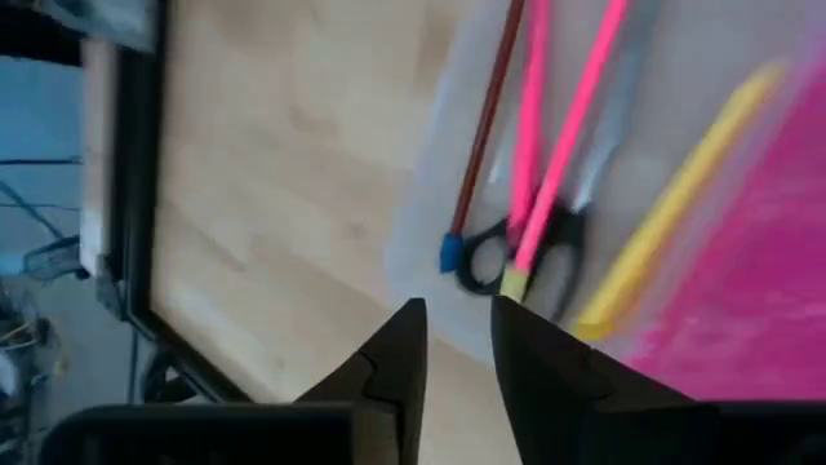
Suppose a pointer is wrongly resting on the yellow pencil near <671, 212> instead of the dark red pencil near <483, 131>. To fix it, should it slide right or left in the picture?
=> left
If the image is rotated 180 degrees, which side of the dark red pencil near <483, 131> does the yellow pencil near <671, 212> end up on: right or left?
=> left
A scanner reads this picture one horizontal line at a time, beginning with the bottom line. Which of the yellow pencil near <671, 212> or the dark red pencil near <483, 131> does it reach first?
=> the yellow pencil
